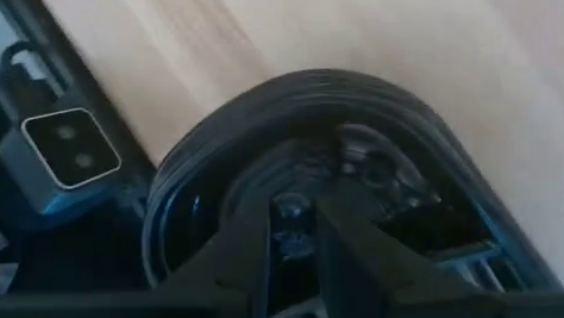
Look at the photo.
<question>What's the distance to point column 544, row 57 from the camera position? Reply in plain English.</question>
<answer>Its depth is about 160 mm.</answer>
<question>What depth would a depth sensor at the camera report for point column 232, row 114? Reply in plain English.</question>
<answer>I'd estimate 159 mm.</answer>
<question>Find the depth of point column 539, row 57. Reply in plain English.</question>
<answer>Somewhere near 161 mm.</answer>
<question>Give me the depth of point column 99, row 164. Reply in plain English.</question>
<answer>About 205 mm.</answer>
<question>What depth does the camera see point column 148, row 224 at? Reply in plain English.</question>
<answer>About 176 mm from the camera.</answer>
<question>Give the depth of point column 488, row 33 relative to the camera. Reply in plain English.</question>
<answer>That's 164 mm.</answer>
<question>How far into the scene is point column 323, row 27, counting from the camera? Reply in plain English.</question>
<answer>It's roughly 183 mm from the lens.</answer>
